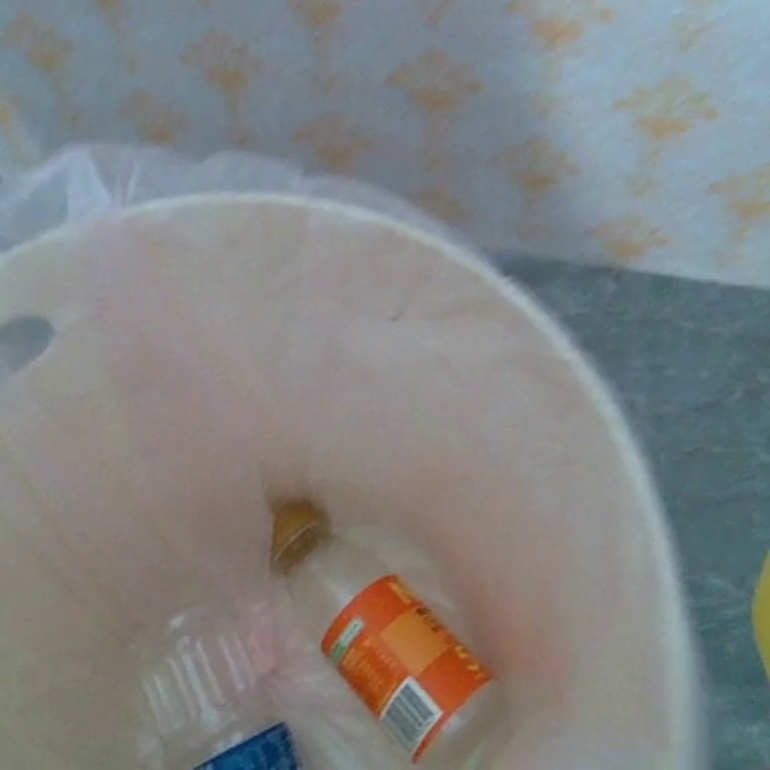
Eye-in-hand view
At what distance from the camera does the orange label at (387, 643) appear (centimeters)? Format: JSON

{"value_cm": 41.5}

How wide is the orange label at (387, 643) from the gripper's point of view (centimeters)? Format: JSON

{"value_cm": 7.8}

